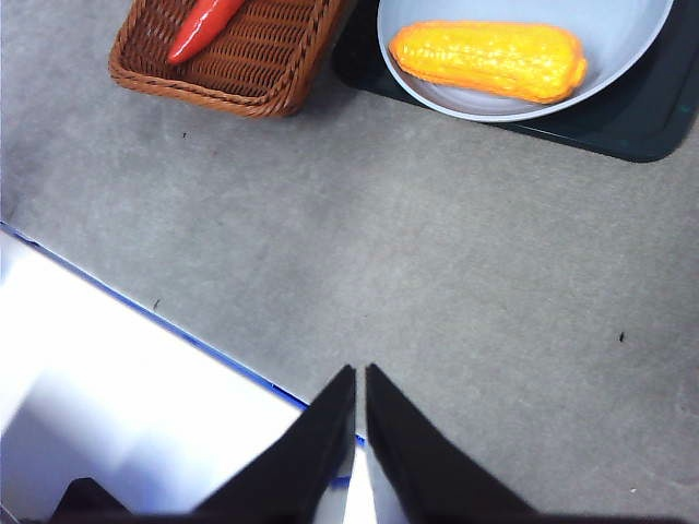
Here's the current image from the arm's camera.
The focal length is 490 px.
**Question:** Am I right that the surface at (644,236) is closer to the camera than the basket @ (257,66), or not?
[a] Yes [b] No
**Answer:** a

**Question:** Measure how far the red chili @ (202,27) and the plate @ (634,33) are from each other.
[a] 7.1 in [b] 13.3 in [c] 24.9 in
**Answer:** b

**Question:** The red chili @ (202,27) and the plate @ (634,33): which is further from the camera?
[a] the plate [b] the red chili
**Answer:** b

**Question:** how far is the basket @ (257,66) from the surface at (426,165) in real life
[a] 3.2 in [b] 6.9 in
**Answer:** b

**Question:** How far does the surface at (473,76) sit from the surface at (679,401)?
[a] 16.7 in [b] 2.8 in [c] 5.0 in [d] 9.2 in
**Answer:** d

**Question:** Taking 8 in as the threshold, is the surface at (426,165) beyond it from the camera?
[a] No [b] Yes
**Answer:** b

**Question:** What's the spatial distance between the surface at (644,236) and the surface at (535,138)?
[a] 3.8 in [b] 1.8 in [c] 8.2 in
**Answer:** a

